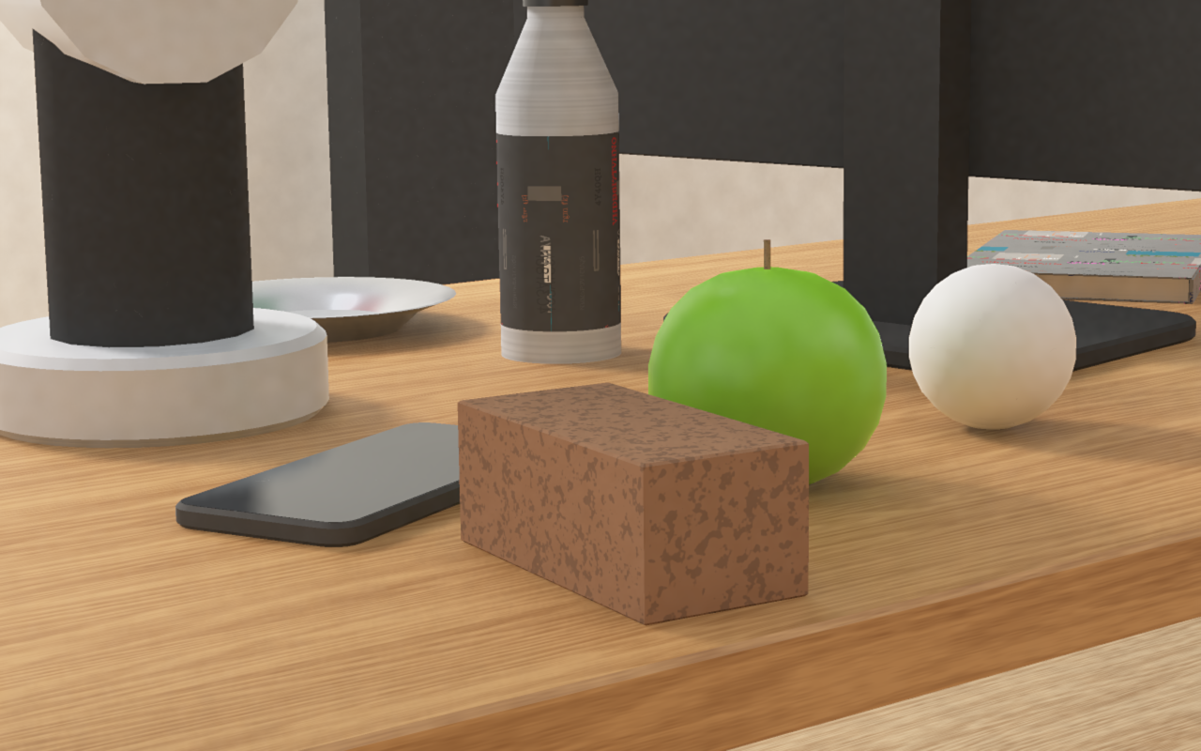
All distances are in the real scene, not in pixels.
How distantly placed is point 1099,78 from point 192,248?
0.41 metres

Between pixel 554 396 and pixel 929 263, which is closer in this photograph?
pixel 554 396

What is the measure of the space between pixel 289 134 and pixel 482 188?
0.37m

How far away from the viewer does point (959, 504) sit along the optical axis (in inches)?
30.54

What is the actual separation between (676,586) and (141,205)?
1.135ft

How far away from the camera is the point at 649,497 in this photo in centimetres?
63.4

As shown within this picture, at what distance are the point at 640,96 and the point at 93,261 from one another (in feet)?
1.32

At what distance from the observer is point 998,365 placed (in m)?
0.86

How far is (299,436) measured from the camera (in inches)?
35.47

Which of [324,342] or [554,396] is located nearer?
[554,396]

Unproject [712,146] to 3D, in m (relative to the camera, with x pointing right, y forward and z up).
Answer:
(0.058, 1.190, 0.119)

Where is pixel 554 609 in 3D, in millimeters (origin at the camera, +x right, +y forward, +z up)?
(-13, 658, -67)

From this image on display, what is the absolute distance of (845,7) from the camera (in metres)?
1.09

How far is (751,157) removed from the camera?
3.850 ft

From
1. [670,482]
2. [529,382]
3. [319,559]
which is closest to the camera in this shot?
[670,482]

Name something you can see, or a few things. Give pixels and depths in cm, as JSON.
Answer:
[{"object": "book", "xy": [1102, 264], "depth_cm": 125.9}, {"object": "ball", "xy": [993, 346], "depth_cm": 86.2}]

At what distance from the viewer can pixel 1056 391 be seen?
2.880ft

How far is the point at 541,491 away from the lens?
68.4 centimetres
